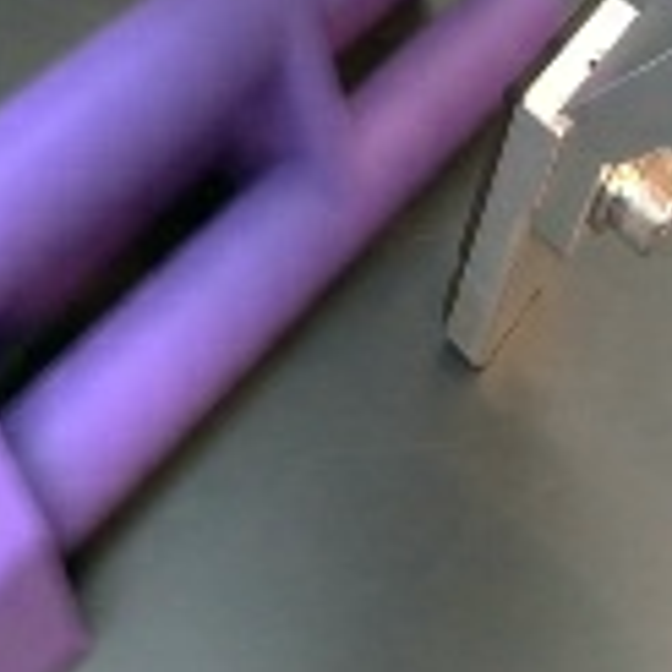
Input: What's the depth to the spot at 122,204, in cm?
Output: ~10.9 centimeters
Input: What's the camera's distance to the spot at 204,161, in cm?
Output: ~12.3 centimeters
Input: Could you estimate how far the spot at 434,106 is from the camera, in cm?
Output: ~13.3 centimeters
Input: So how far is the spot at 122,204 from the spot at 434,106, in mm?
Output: ~51 millimeters
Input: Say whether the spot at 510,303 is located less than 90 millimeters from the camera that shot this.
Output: no
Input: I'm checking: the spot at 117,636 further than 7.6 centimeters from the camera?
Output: yes
